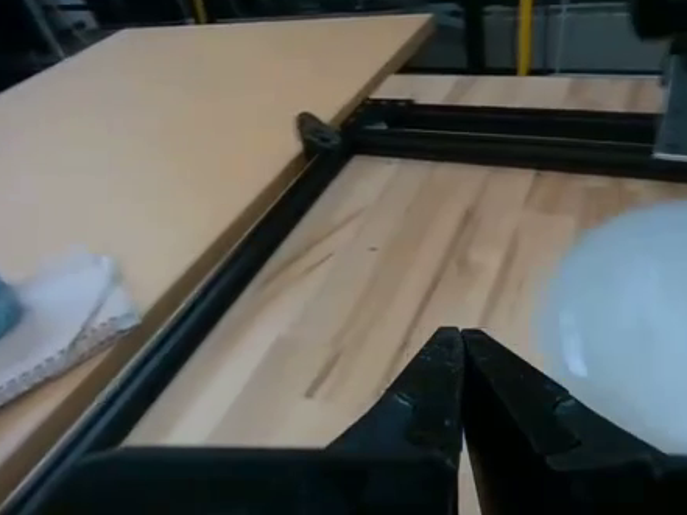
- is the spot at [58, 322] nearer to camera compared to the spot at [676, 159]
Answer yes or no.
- no
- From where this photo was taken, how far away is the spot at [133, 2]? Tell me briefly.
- 354.3 cm, roughly.
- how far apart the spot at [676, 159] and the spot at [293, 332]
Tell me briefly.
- Estimated: 31.8 cm.
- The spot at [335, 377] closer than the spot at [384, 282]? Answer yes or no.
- yes
